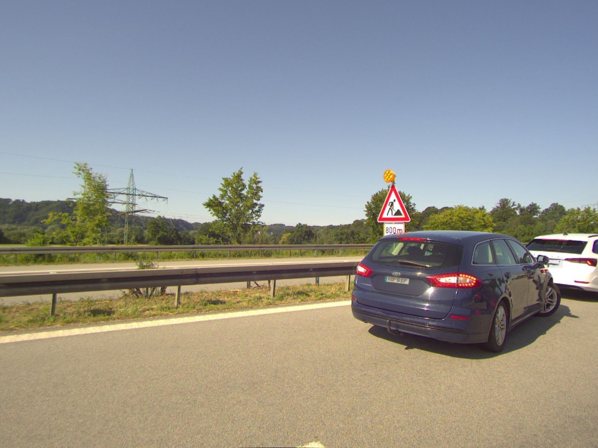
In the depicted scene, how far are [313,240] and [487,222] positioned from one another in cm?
2904

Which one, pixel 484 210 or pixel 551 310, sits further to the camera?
pixel 484 210

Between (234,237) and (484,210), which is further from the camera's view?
(484,210)

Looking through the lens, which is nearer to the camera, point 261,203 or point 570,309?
point 570,309

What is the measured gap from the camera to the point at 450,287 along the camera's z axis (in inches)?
167

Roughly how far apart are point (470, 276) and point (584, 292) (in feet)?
22.2

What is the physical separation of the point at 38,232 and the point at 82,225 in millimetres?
2125

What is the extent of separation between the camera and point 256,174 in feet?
92.4

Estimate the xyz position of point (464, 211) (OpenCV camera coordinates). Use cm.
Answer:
(1994, -142, 4541)

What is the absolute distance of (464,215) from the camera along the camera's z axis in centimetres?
4528

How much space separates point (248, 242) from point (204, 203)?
7808mm

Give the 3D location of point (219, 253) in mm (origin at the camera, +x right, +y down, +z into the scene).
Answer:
(-5043, 1799, 23182)

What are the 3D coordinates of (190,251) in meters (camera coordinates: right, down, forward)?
(-6.64, 1.61, 22.06)

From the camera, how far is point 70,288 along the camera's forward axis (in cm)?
545

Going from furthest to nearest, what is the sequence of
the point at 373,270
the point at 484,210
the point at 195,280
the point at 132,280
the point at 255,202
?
the point at 484,210 → the point at 255,202 → the point at 195,280 → the point at 132,280 → the point at 373,270

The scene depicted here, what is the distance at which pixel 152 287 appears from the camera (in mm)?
7507

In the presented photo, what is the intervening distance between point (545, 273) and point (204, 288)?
7.10m

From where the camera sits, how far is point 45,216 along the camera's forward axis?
19463mm

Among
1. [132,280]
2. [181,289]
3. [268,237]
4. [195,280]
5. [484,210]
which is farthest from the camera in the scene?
[484,210]

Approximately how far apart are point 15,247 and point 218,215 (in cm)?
1536

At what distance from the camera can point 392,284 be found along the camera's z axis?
4.74m

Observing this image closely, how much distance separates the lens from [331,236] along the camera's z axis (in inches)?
1155

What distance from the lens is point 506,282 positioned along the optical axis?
5.07 m
